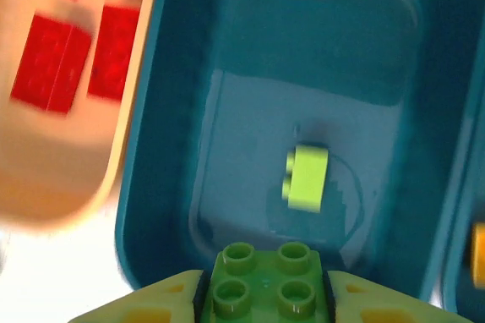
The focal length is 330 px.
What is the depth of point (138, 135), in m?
0.174
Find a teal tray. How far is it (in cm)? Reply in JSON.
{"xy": [356, 57], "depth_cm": 21.9}
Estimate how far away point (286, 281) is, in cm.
8.4
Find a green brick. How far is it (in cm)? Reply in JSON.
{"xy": [264, 313], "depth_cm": 8.0}
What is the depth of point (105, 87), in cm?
21.9
